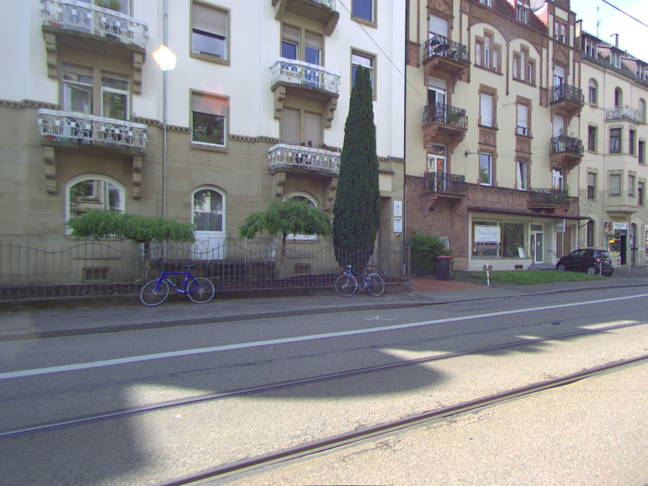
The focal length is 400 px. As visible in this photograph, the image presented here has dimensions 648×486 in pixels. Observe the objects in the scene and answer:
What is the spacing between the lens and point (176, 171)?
1595 centimetres

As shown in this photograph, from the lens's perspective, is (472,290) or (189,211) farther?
(189,211)

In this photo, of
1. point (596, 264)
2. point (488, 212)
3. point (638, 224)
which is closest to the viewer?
point (596, 264)

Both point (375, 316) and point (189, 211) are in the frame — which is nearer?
point (375, 316)

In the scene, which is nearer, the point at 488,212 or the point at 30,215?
the point at 30,215

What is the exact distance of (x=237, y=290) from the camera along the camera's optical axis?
10.8m

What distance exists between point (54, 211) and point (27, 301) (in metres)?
6.13

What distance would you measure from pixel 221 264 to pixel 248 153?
561 cm

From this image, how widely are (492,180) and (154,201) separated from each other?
756 inches

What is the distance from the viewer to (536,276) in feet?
57.0

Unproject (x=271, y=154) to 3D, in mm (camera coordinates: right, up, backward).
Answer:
(-2164, 3563, -16995)

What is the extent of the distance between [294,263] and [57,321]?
11.0 m

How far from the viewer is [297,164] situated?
17.8 metres

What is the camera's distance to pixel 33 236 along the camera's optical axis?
534 inches

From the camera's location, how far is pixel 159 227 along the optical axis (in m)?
11.3

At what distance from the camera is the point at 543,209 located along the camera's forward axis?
26.2 meters

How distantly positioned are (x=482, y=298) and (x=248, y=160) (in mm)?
10859

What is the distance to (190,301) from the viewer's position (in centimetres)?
991

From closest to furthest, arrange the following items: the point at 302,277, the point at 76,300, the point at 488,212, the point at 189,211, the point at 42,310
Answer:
1. the point at 42,310
2. the point at 76,300
3. the point at 302,277
4. the point at 189,211
5. the point at 488,212

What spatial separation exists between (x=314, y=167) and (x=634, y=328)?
41.2 feet

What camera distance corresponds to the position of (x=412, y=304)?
1079 centimetres

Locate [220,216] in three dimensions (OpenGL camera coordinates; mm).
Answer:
(-4306, 1074, -16931)

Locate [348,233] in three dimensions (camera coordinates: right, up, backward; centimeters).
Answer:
(82, 28, -1315)
